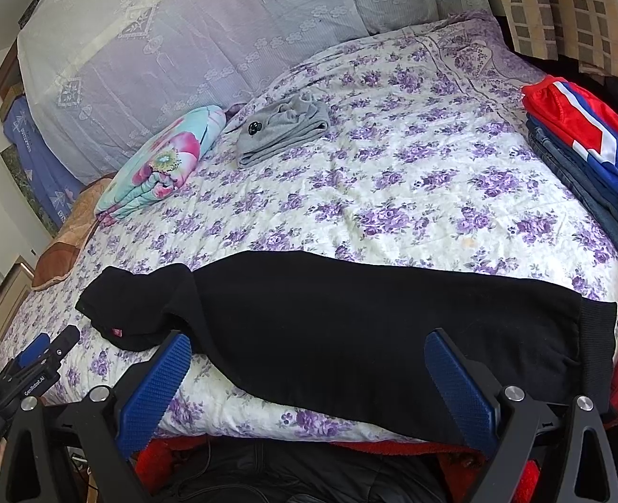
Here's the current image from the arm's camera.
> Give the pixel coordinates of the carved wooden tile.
I can't tell, because I don't see any carved wooden tile.
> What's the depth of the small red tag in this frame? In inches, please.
Close to 14.1 in.
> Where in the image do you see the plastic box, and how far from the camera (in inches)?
I can't tell, because I don't see any plastic box.
